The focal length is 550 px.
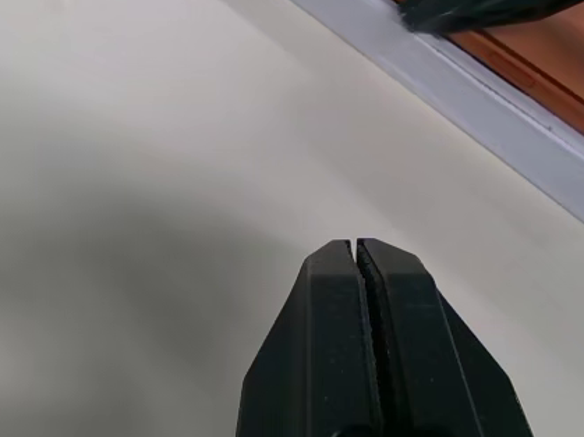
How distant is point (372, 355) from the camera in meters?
0.065

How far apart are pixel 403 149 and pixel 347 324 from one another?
0.131 meters

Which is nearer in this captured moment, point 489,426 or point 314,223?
point 489,426

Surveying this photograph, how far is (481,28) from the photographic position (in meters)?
0.172

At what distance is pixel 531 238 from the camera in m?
0.183

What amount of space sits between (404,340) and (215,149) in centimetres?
11.7

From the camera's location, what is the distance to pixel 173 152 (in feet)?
0.543

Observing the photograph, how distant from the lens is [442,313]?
2.76 inches

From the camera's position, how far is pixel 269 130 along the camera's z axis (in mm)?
181

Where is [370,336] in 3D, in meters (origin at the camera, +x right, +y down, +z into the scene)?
(0.010, 0.014, 0.068)

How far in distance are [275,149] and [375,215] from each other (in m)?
0.038

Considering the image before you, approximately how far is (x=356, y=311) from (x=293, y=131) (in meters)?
0.120

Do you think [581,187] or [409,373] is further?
[581,187]

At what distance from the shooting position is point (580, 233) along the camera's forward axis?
18.8 centimetres

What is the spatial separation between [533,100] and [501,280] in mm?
60

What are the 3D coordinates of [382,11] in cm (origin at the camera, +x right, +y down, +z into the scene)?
(3.2, -7.2, 18.9)

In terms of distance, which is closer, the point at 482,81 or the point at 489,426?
the point at 489,426

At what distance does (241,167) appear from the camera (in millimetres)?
168

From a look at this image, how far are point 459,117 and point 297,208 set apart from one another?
0.072 meters

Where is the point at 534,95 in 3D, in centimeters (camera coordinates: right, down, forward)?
(7.8, -4.0, 17.5)

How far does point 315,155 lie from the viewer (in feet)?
0.589
